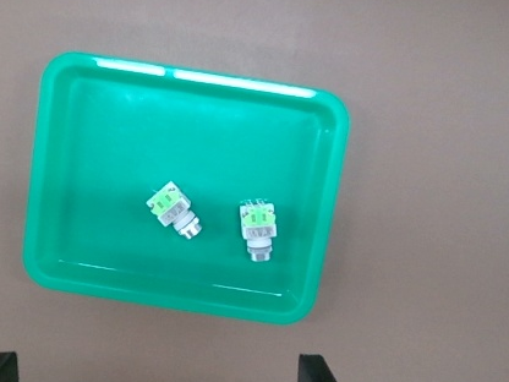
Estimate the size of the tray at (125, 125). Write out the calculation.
True size ~ 33.1 cm
Opposite edges: (32, 165), (332, 212)
Size in pixels = sqrt((332 - 32)**2 + (212 - 165)**2) = 304 px
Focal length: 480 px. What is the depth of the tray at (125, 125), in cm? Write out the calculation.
Depth = focal length * true size / size in pixels = 480 * 33.1 / 304 = 52.3 cm
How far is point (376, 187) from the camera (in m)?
0.541
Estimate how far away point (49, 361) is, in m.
0.579
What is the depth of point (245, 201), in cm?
54.7
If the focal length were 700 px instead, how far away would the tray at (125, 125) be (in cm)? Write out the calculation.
Depth = focal length * true size / size in pixels = 700 * 33.1 / 304 = 76.2 cm
